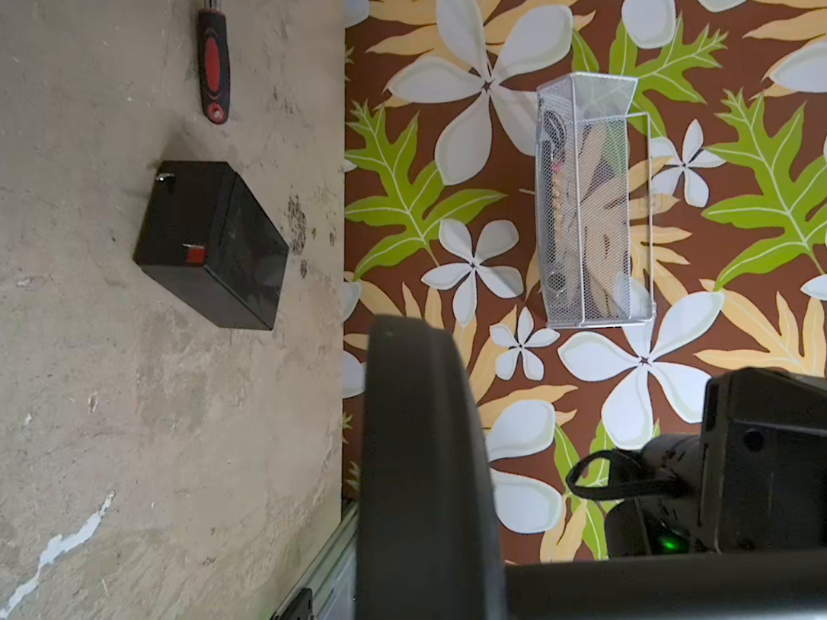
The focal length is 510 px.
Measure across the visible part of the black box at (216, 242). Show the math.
Actual size: about 10.2 cm
Edges: (142, 224), (286, 260)
Size in pixels = sqrt((286 - 142)^2 + (260 - 224)^2) = 148 px
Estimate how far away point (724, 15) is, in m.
0.669
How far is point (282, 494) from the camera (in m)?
0.528
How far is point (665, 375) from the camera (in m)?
0.708
